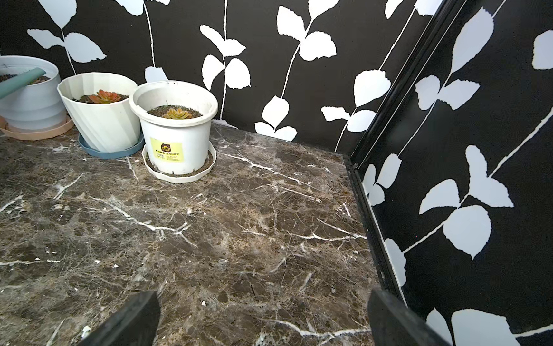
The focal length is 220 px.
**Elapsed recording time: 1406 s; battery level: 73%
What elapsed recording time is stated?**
The stated elapsed recording time is 1406 s.

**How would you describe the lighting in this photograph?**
Bright and fairly even

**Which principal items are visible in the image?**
Potted plants, saucers, leaf-patterned wallpaper, dark gripper fingers

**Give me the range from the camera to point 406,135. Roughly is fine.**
roughly 582 mm

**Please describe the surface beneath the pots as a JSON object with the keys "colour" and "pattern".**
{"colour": "brown", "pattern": "marbled with white veins"}

